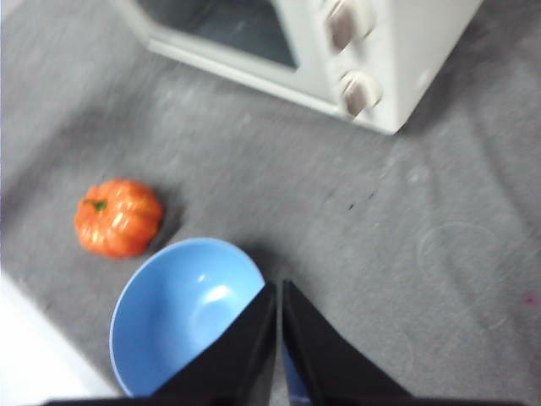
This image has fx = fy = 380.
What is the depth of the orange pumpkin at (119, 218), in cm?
38.9
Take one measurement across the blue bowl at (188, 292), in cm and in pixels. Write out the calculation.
Physical span: about 13.2 cm
Opposite edges: (111, 360), (239, 250)
Apparent span = sqrt((239 - 111)^2 + (360 - 250)^2) = 169 px
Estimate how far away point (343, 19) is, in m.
0.245
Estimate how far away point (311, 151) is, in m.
0.402
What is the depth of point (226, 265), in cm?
34.8
